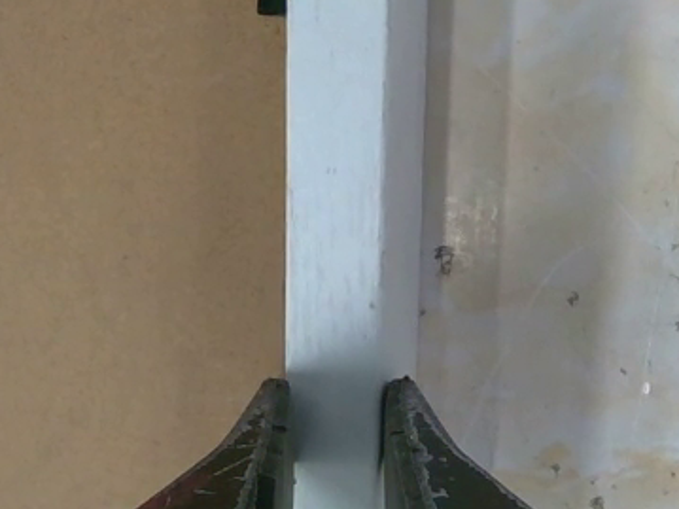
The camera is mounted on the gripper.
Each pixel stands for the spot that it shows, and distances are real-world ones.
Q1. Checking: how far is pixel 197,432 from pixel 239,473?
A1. A string stretched from pixel 197,432 to pixel 239,473 would measure 7.0 centimeters.

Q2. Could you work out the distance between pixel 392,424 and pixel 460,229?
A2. Going straight from pixel 392,424 to pixel 460,229 covers 5.0 centimeters.

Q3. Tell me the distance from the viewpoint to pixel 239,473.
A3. Judging by eye, pixel 239,473 is 9.8 centimeters from the camera.

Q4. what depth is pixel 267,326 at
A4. Looking through the camera, pixel 267,326 is about 15.9 centimeters away.

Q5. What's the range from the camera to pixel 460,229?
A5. Relative to the camera, pixel 460,229 sits at a depth of 15.7 centimeters.

